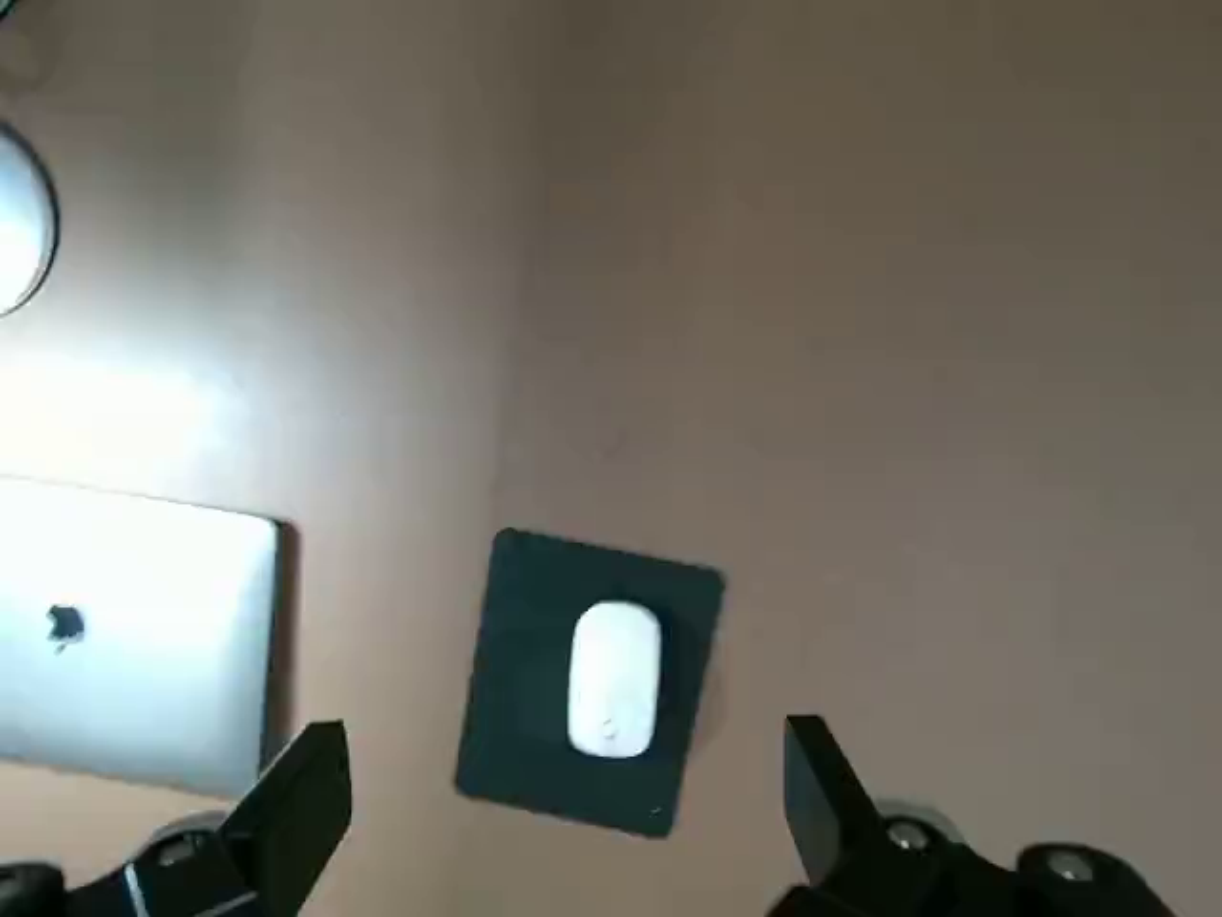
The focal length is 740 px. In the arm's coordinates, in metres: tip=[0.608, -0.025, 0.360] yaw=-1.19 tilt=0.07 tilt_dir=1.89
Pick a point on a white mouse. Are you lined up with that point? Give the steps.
White mouse: at (617, 639)
Where the gripper would land: (641, 483)
Gap right in the picture ≈ -0.016 m
Gap up in the picture ≈ -0.098 m
Picture right, in the arm's axes = (cos(yaw), sin(yaw)) = (cos(-1.19), sin(-1.19)) = (0.372, -0.928)
Picture up, in the arm's axes = (-sin(yaw), cos(yaw)) = (0.928, 0.372)
Move = gap right × picture right + gap up × picture up = -0.016 × (0.372, -0.928) + (-0.098) × (0.928, 0.372) = (-0.097, -0.022) m
Target = tip + move = (0.608, -0.025) + (-0.097, -0.022) = (0.511, -0.047) m
Distance to move = √((-0.097)² + (-0.022)²) = 0.099 m
Lined up (within 0.02 m)? 0.099 ≥ 0.02, so no
